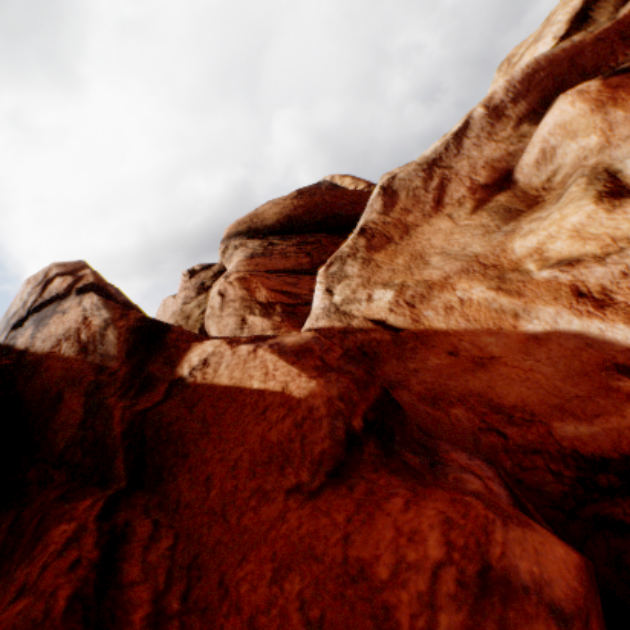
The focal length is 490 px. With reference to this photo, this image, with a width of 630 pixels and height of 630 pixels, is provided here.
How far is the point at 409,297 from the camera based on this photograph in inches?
287

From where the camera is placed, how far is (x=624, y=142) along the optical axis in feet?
22.3

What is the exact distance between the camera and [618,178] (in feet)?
22.0

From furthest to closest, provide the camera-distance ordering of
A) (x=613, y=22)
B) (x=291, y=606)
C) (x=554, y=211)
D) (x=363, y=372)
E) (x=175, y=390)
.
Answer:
1. (x=613, y=22)
2. (x=554, y=211)
3. (x=175, y=390)
4. (x=363, y=372)
5. (x=291, y=606)

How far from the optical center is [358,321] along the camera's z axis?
7520 mm

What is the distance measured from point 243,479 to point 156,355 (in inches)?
92.6

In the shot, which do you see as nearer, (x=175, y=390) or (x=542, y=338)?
(x=175, y=390)

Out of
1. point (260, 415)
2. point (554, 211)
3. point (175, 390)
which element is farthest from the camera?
point (554, 211)

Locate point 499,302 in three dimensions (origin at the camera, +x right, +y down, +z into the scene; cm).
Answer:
(238, -13, 664)

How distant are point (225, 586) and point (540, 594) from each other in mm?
1820

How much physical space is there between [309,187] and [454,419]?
12057mm

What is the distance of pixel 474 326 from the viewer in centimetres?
667

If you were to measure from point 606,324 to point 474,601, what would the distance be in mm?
4370

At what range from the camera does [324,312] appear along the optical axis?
7.93m

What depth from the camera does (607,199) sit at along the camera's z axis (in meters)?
6.65

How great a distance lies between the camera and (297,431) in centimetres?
373

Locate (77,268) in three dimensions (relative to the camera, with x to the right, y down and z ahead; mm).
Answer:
(-3754, -709, 7533)

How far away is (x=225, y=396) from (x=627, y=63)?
7.23m

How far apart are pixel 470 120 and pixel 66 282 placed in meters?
6.70

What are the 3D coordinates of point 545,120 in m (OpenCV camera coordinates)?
(3.28, -2.76, 7.64)

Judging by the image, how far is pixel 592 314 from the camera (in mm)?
6030

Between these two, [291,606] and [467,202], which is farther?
[467,202]

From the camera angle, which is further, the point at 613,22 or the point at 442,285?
the point at 613,22
